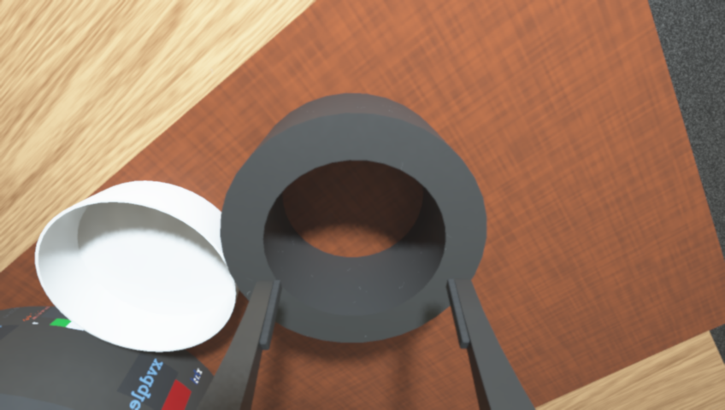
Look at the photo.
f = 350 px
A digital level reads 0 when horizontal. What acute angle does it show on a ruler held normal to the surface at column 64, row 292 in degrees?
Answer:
Approx. 3°.
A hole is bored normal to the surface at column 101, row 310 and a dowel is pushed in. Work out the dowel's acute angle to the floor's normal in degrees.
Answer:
Approx. 85°.
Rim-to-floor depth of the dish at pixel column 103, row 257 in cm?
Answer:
Approx. 2.4 centimeters.
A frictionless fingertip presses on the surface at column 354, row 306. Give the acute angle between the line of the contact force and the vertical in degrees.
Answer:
Approx. 90°.
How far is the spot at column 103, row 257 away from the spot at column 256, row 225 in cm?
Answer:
Approx. 11.9 centimeters.
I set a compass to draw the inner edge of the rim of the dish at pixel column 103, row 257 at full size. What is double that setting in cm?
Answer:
Approx. 9.2 centimeters.
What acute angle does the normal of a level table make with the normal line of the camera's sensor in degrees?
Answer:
Approx. 26°.
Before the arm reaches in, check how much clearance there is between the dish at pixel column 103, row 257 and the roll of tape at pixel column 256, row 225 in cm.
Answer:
Approx. 1.1 centimeters.
